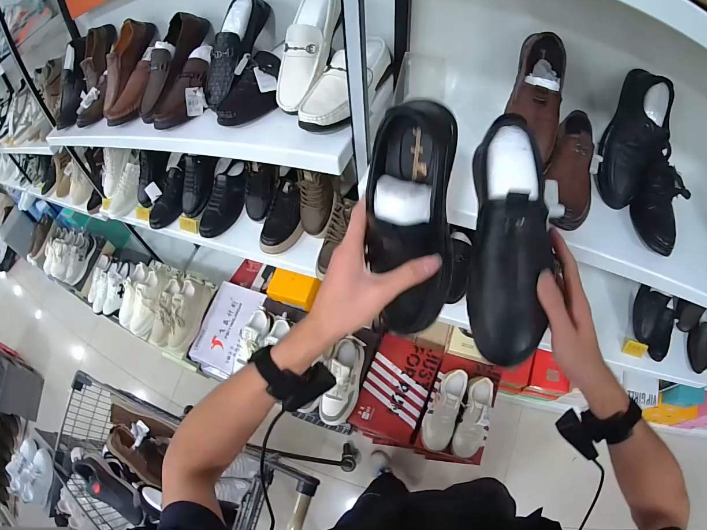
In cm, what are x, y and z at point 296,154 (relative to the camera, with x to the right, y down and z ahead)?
(-9.6, -18.1, 56.2)

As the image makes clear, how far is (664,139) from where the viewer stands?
38.2 cm

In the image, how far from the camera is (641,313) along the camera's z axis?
726 mm

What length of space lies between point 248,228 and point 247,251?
0.207ft

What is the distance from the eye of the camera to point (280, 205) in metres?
0.930

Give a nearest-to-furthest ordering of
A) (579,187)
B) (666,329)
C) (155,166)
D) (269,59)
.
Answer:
(579,187) → (269,59) → (666,329) → (155,166)

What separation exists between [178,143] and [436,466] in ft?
4.838

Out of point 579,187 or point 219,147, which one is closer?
point 579,187

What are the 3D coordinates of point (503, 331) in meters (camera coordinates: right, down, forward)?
(0.142, 0.063, 0.314)

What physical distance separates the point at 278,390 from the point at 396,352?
0.818m

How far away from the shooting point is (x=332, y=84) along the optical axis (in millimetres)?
538

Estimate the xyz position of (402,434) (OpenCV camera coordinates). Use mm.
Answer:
(141, 520, 998)

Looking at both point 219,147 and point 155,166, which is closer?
point 219,147

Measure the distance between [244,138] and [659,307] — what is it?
110.2cm

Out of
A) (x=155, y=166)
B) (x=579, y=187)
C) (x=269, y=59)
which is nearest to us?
(x=579, y=187)

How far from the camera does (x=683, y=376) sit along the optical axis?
691 mm

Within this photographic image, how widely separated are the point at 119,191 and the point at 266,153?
877mm

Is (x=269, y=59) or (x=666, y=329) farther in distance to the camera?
(x=666, y=329)

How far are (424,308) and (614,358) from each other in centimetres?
83.3

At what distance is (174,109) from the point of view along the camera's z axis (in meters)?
0.599

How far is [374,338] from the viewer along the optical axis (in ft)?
3.737

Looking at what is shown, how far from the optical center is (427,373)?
107.2 cm

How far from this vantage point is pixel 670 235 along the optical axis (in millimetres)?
426
